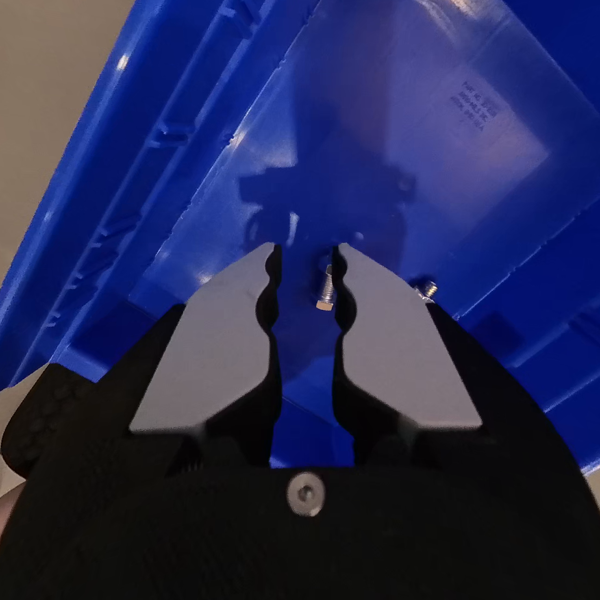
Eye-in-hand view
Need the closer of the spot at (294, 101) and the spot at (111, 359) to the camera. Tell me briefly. The spot at (294, 101).
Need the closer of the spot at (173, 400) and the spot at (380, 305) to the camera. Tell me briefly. The spot at (173, 400).
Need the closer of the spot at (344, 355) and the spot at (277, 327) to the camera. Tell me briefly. The spot at (344, 355).
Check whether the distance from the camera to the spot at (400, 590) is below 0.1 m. Yes.
